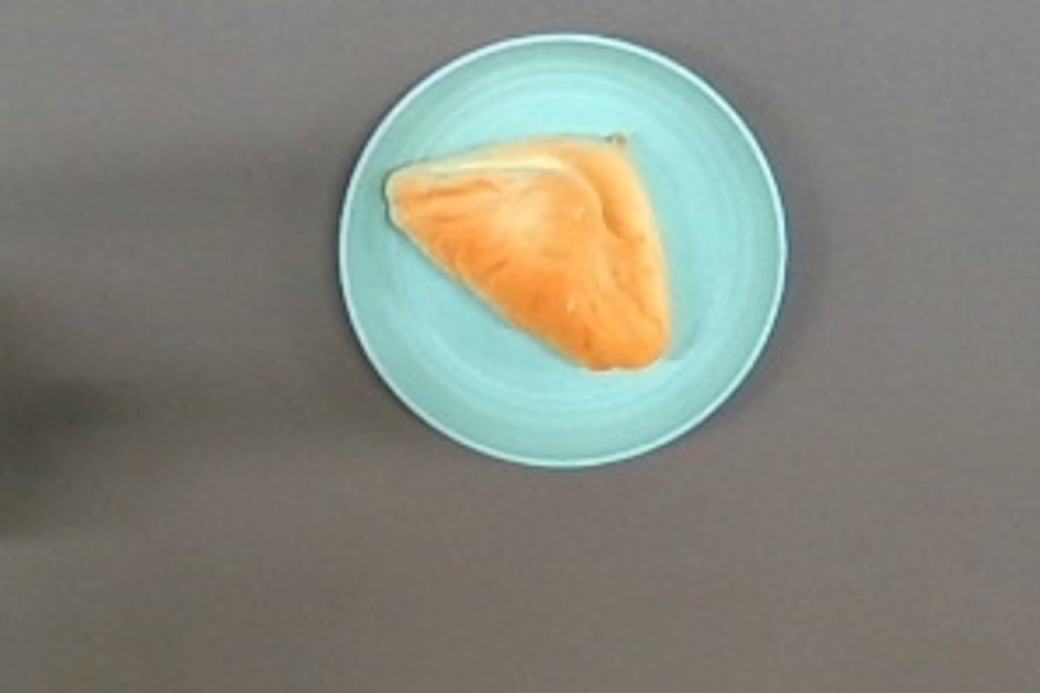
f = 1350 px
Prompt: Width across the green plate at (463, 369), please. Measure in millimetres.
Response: roughly 200 millimetres

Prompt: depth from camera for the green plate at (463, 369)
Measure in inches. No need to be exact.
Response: roughly 25 inches

